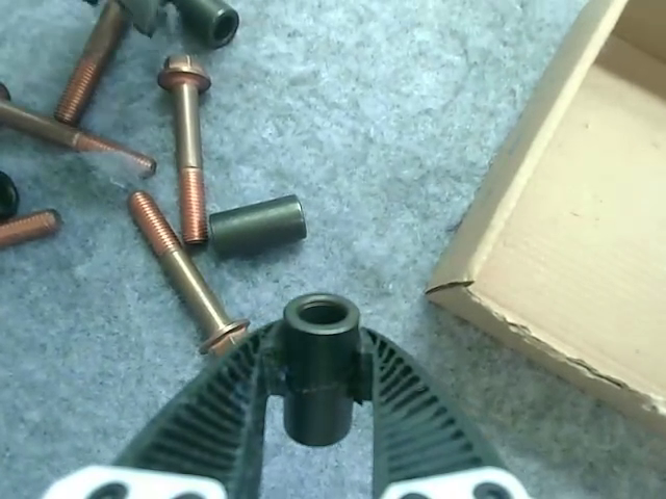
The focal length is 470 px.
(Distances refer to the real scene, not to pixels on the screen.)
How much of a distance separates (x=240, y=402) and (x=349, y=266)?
0.328 ft

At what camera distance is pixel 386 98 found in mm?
203

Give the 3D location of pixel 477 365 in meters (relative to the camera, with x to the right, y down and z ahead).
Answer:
(0.052, 0.045, 0.185)

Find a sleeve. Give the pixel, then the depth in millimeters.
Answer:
(317, 348), 106 millimeters

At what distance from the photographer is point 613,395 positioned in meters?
0.16

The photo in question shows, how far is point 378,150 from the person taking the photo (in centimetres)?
19.8

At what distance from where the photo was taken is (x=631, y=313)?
19.1cm

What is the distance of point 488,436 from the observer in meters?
0.18

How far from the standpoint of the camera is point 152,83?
0.647 feet

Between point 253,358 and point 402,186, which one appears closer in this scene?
point 253,358

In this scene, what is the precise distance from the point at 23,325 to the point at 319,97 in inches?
5.78

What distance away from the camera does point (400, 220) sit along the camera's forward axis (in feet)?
0.64

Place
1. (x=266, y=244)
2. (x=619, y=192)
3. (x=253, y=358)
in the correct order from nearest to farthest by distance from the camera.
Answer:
(x=253, y=358)
(x=266, y=244)
(x=619, y=192)

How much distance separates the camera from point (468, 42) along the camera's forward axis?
0.690 feet

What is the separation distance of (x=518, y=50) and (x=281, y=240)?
0.14 metres

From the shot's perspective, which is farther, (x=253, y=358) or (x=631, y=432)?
(x=631, y=432)

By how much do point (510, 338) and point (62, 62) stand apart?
0.21 metres

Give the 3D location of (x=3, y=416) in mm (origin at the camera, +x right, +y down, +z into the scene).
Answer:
(-125, 61, 171)
